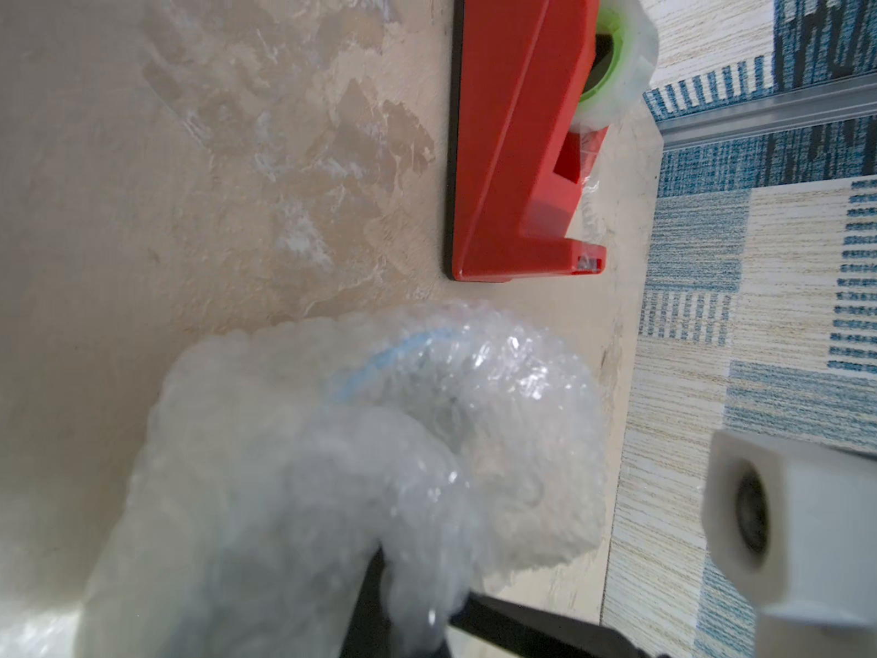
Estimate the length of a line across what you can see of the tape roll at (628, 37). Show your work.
Real span ≈ 2.4 cm
Edges: (595, 63), (651, 76)
Span in pixels = √((651 - 595)² + (76 - 63)²) = 57 px
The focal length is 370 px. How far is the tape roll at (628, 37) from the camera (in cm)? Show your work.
Depth = focal length · real span / span in pixels = 370 · 2.4 / 57 = 15.6 cm
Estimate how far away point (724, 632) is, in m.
0.503
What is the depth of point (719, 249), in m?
0.537
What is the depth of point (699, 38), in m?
0.418
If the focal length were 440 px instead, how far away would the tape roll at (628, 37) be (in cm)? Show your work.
Depth = focal length · real span / span in pixels = 440 · 2.4 / 57 = 18.5 cm
